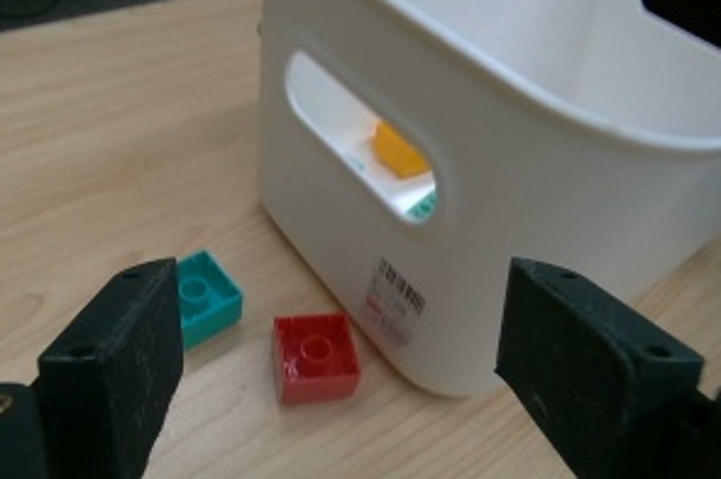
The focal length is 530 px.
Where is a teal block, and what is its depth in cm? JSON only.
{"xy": [208, 294], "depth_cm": 23.2}
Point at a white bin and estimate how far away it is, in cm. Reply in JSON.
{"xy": [604, 135], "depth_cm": 11.6}
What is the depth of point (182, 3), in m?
0.437
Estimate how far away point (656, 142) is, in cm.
11.5
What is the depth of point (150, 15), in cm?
41.8
